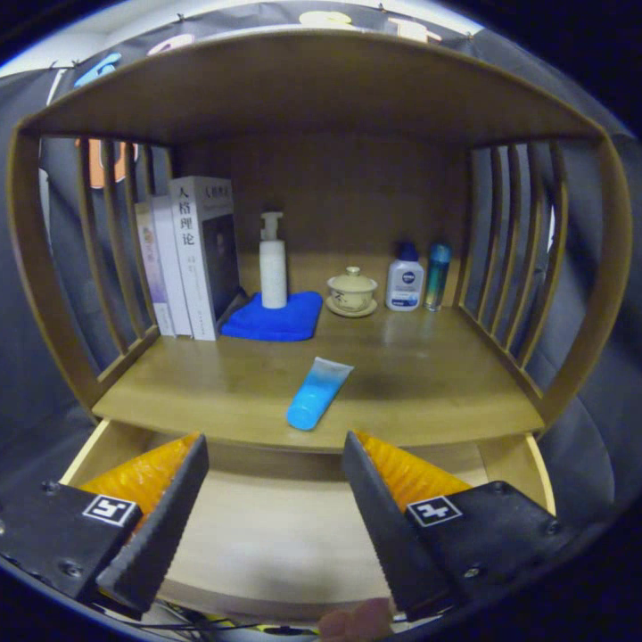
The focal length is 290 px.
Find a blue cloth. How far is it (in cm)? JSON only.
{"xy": [259, 324], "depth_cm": 42.8}
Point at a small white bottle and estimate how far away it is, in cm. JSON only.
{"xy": [406, 273], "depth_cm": 44.9}
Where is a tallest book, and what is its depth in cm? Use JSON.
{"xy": [200, 194], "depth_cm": 32.3}
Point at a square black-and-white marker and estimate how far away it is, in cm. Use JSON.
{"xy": [434, 511], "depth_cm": 6.1}
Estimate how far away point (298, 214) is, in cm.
45.6
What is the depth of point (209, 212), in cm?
36.1
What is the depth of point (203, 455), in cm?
13.4
